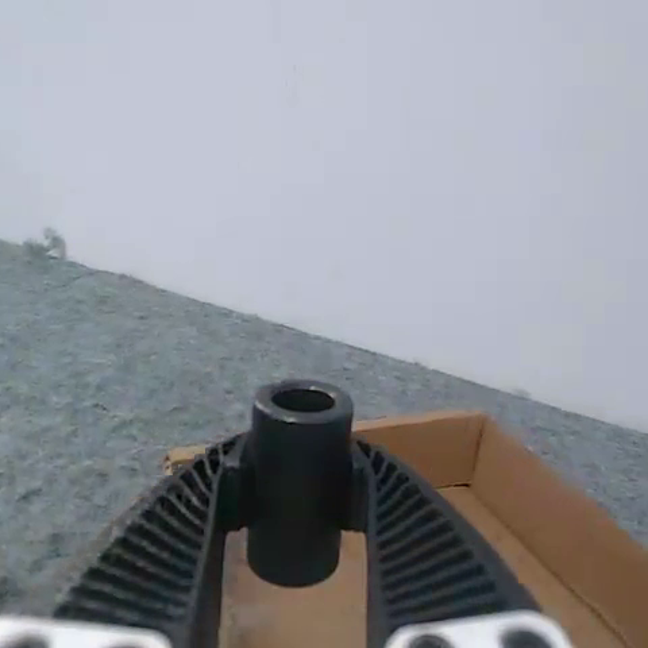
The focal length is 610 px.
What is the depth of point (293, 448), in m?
0.110
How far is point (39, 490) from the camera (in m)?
0.244
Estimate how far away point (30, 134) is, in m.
0.427
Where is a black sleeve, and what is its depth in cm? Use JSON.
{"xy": [299, 508], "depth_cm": 11.4}
